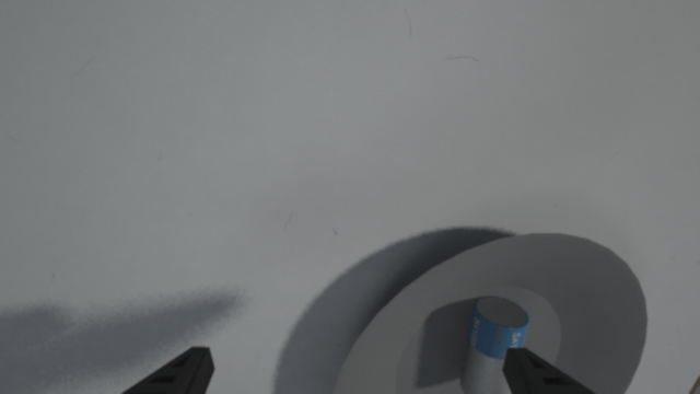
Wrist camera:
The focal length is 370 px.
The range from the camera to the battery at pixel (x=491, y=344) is 17.8 centimeters.
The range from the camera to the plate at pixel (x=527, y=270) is 19.0 centimeters.
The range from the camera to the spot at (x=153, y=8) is 12.6 centimeters.
